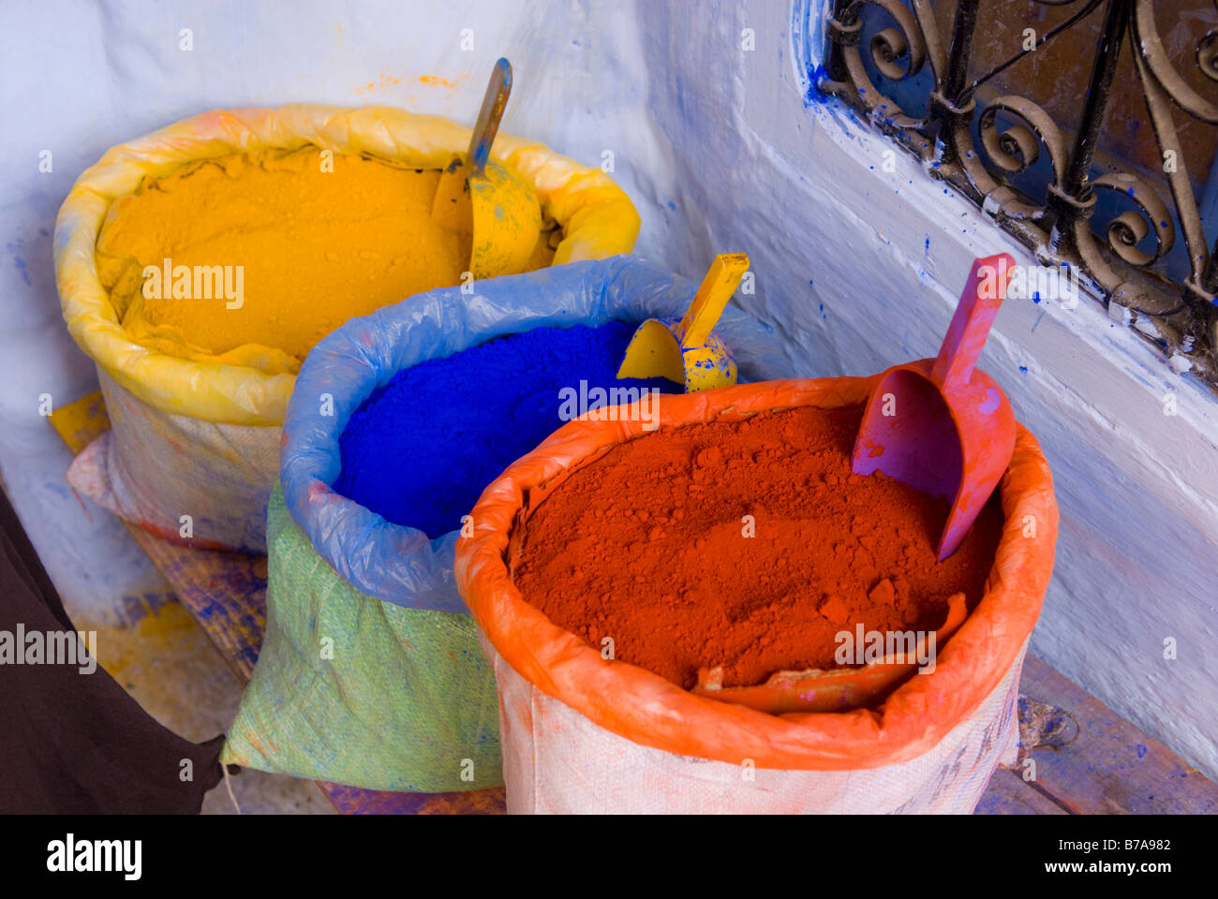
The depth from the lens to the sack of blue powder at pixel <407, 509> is 1.19 m.
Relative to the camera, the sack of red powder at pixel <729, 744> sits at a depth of 0.90 m.
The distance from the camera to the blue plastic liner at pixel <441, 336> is 1.31 m.
